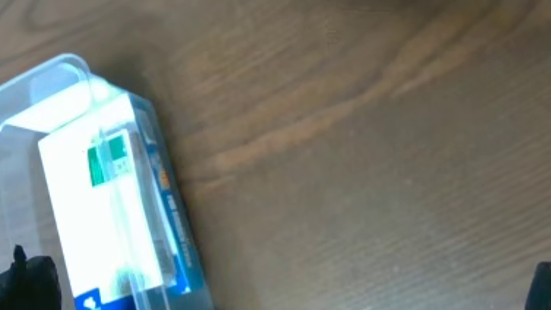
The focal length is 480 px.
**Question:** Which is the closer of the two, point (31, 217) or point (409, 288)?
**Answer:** Point (409, 288)

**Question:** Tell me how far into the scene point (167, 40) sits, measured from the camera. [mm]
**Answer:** Approx. 427 millimeters

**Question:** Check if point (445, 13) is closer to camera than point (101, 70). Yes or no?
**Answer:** Yes

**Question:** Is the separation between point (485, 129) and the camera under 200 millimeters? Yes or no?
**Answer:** No

